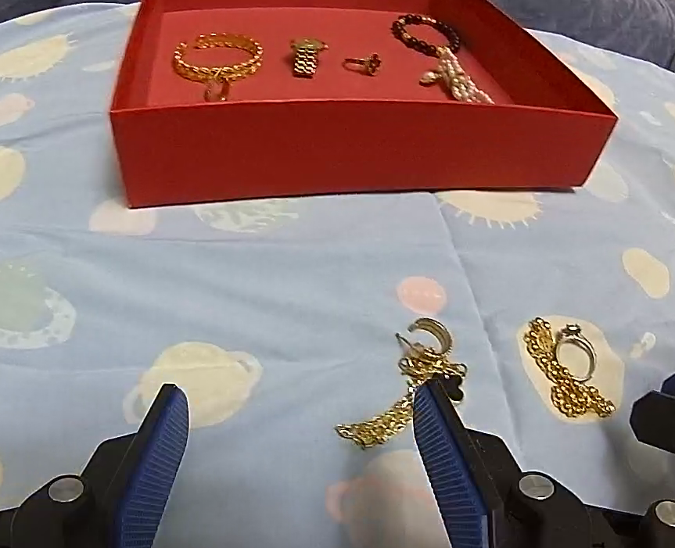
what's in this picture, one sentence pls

A robot gripper is over a light blue patterned cloth with gold-colored jewelry lying on it, in front of an open red box holding more jewelry.

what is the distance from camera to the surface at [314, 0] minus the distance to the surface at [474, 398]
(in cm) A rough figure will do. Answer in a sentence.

It's 19 cm deeper.

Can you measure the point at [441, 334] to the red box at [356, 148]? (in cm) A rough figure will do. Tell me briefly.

Best guess: 8 cm.

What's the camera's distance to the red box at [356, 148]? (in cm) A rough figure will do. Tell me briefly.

Roughly 20 cm from the viewpoint.

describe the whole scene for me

An open red box sits at the back on a pale blue cloth printed with cartoonish shapes, with several pieces of jewelry spaced out inside it. In front of it, two small piles of jewelry with gold-colored chains lie on the cloth. Black gripper parts with blue ridged pads reach in from the bottom edge, and another bit of dark hardware shows at the right.

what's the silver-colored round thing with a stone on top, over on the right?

a ring

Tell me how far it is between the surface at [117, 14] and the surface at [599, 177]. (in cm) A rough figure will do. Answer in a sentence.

The distance is about 37 cm.

